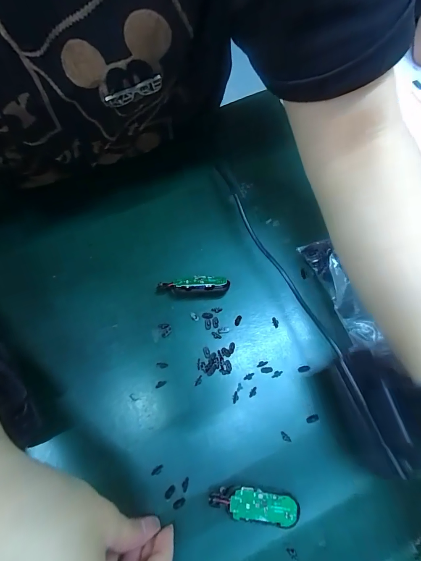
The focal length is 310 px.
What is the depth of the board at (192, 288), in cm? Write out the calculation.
Opposite edges: (156, 288), (230, 285)
True size ≈ 6.1 cm
Apparent size = √((230 - 156)² + (288 - 285)²) = 74 px
Depth = focal length × true size / apparent size = 310 × 6.1 / 74 = 25.6 cm
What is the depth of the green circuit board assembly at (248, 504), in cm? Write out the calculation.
Opposite edges: (208, 497), (299, 513)
True size ≈ 6.1 cm
Apparent size = √((299 - 208)² + (513 - 497)²) = 92 px
Depth = focal length × true size / apparent size = 310 × 6.1 / 92 = 20.6 cm
